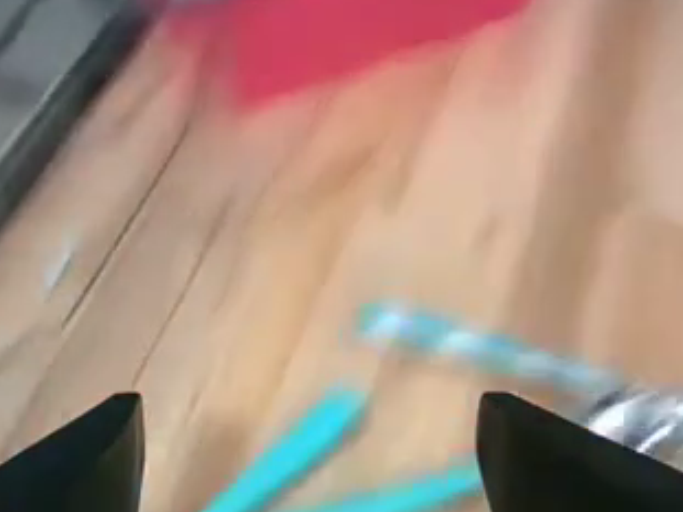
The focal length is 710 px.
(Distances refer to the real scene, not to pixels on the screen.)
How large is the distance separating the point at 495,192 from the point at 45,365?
268 millimetres

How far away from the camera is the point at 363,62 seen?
48.2 centimetres

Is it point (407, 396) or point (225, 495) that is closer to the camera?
point (225, 495)

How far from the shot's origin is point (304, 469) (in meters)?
0.320

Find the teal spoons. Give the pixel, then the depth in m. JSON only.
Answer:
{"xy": [271, 475], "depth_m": 0.312}

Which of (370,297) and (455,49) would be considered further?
(455,49)

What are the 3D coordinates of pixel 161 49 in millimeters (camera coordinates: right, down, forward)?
(-137, -155, 533)

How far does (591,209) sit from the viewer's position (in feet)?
1.305

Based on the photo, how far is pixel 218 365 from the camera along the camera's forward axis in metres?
0.363

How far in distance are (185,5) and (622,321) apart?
40.2 centimetres

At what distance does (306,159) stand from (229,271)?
0.092m

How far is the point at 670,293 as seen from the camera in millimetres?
361

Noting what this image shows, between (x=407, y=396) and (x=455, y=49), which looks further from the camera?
(x=455, y=49)

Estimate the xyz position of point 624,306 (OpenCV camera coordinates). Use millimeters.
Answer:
(133, 25, 359)

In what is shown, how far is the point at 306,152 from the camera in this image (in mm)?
450

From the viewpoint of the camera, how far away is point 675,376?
33.5 cm

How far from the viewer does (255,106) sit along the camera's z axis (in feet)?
1.571

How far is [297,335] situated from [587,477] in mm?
294
